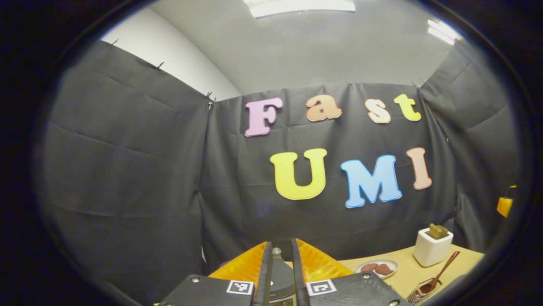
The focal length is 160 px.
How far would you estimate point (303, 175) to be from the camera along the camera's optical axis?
0.95 metres

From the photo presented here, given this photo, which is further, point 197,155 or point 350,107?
point 197,155

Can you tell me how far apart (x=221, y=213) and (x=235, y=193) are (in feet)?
0.62

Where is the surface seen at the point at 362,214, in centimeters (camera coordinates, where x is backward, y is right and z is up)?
(-77.4, 54.1, -41.0)

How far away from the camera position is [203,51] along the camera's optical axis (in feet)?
6.06

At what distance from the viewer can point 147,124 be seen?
775mm

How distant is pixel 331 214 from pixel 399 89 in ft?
4.42

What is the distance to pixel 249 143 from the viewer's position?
44.69 inches

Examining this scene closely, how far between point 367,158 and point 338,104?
0.50 m

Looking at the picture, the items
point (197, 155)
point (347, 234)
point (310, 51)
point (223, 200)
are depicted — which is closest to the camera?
point (347, 234)

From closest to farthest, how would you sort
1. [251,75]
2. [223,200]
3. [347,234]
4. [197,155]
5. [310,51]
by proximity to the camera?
1. [347,234]
2. [223,200]
3. [197,155]
4. [310,51]
5. [251,75]

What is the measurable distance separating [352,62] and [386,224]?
8.484ft

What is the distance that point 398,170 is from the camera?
2.567ft

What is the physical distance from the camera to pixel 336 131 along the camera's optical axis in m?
1.00

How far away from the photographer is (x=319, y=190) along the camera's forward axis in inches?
34.59

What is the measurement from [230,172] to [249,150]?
21.9cm

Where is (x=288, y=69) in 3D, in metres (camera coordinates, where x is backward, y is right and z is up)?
(-2.387, 0.276, 1.641)

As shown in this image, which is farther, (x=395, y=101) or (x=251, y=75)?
(x=251, y=75)

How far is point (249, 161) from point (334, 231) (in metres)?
0.76

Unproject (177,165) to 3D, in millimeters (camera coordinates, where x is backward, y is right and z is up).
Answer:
(-955, -644, -85)

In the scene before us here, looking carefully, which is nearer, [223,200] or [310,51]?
[223,200]

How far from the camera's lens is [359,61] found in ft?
6.17

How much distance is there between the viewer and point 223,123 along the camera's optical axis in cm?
127.3
